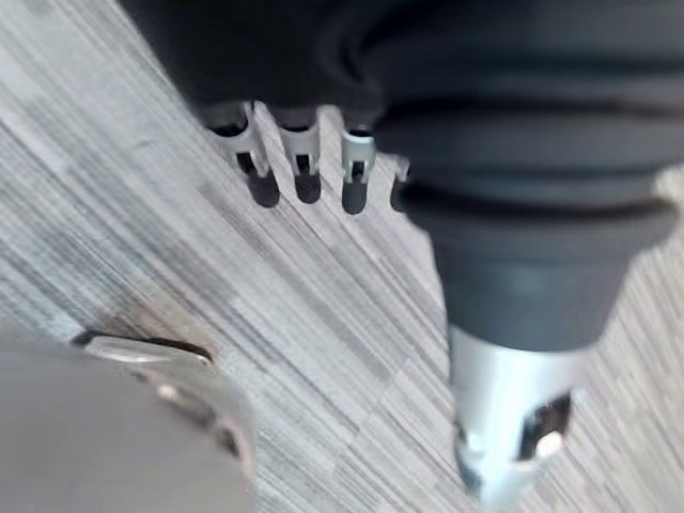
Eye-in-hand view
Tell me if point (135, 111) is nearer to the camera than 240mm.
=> No.
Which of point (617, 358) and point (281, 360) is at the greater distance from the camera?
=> point (617, 358)
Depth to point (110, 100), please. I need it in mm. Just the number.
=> 480
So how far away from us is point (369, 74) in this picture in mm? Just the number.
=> 79
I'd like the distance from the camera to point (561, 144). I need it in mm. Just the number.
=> 46
